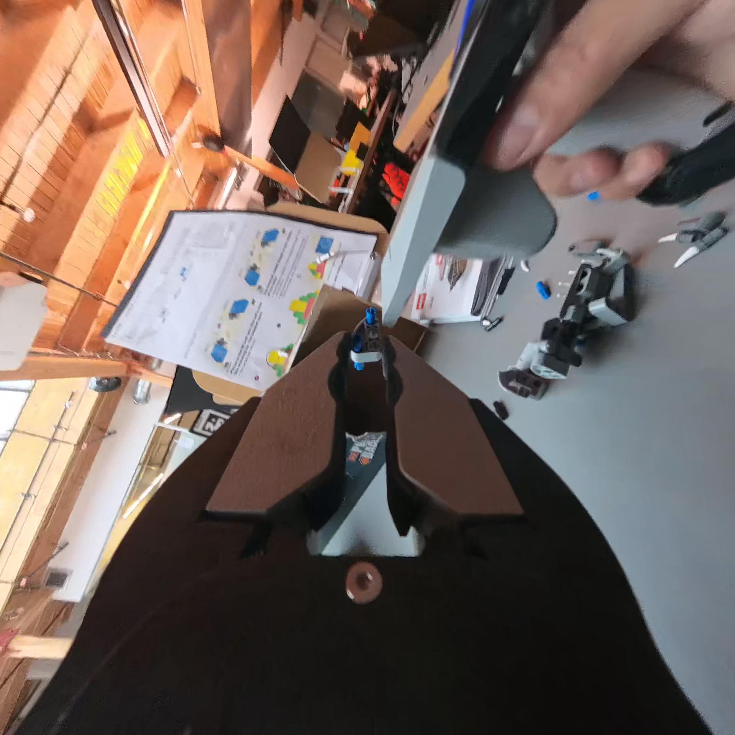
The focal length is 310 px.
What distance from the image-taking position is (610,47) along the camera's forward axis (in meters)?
0.09

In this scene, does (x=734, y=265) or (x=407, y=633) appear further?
(x=734, y=265)

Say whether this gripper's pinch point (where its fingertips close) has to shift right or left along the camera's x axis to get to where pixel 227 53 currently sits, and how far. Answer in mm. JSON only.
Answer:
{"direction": "left", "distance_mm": 2039}

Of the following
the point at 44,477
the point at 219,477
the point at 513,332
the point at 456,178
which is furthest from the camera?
the point at 44,477

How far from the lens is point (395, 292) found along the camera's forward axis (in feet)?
0.43

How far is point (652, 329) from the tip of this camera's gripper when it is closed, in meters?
0.15

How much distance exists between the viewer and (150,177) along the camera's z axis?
4.67 meters

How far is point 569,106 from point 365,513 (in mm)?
369

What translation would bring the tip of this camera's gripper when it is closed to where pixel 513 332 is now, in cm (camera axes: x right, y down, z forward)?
(11.7, -1.3, 9.5)

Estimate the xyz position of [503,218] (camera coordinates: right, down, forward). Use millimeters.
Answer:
(53, -59, 121)

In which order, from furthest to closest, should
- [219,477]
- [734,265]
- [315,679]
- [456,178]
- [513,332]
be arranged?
[513,332]
[734,265]
[456,178]
[219,477]
[315,679]

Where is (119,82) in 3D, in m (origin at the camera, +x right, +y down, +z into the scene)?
(-2.987, -3.430, 3.717)

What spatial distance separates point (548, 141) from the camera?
0.335ft

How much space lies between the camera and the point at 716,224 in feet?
0.48

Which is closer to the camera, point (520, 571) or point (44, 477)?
point (520, 571)

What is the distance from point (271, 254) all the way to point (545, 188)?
0.45 meters

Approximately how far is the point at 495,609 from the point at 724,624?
12.9cm

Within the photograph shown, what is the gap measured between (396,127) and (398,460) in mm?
2488

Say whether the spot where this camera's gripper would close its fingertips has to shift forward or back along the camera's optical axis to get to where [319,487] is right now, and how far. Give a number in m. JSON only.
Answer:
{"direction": "back", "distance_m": 0.083}

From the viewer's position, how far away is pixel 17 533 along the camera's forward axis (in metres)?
4.31

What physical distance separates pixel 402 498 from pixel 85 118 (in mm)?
5519

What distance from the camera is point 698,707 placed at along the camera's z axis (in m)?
0.10

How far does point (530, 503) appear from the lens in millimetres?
66

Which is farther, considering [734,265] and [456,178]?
[734,265]

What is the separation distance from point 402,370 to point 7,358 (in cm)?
370.7

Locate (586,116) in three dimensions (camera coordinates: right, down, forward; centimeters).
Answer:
(8.3, -9.5, 11.7)

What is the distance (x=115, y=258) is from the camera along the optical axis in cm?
450.1
